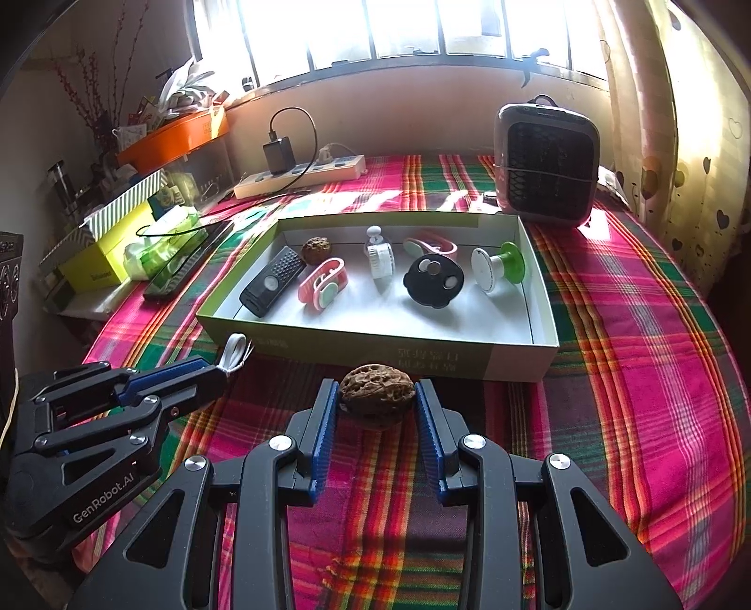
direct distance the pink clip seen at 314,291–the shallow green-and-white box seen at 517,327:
6 inches
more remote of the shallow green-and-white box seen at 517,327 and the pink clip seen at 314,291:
the pink clip
